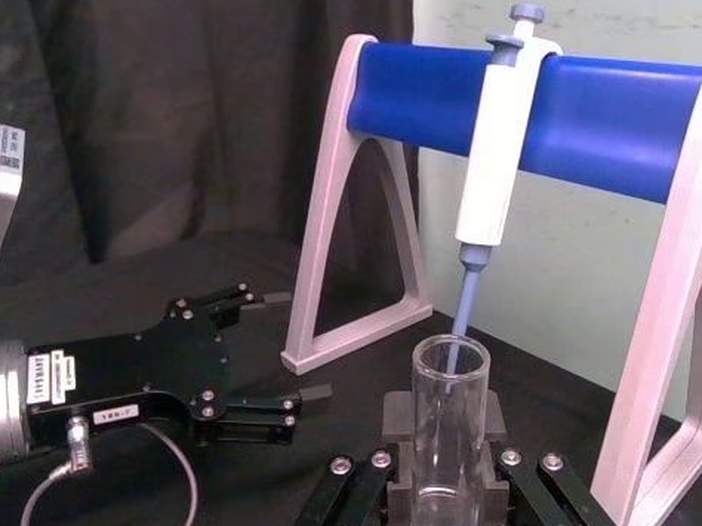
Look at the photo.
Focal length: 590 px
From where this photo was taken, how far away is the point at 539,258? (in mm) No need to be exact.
833

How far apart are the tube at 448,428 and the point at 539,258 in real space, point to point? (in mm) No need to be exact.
738

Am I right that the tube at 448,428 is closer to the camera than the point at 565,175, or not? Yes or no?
yes

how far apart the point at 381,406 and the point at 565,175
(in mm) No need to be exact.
243

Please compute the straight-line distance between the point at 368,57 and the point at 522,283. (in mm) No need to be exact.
539

